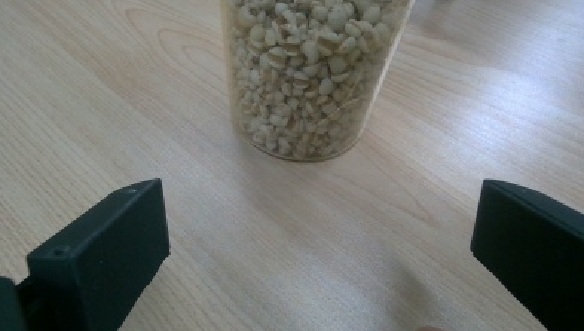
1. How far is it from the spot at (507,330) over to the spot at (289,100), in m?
About 0.116 m
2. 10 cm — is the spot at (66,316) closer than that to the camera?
Yes
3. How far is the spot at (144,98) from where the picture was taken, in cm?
About 16.8 cm
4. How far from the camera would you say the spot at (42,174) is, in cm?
About 13.6 cm
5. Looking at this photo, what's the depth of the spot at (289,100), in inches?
About 4.9 in
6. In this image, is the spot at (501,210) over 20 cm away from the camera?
No
